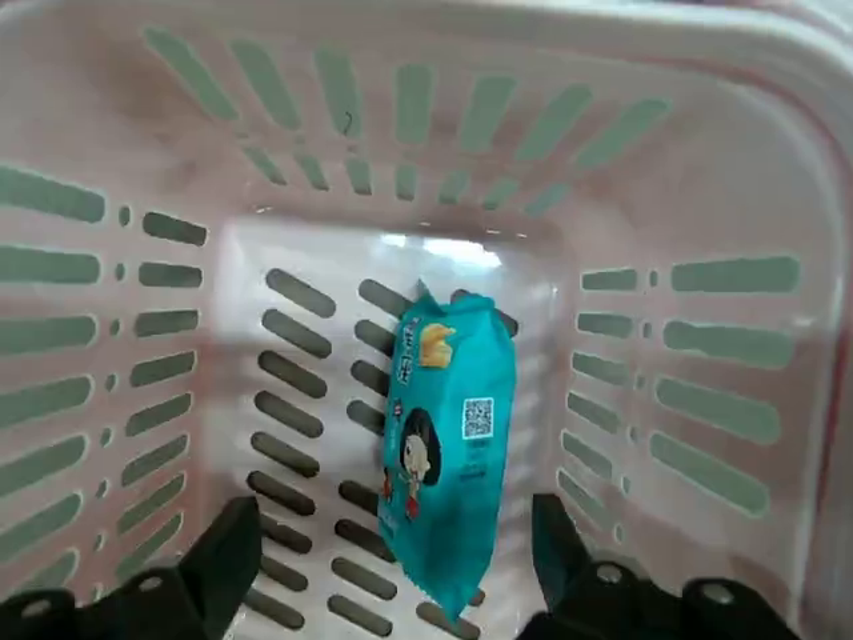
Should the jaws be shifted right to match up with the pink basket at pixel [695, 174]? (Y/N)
Y
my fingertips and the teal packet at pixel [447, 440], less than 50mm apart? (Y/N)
Y
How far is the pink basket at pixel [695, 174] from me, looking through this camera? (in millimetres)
125
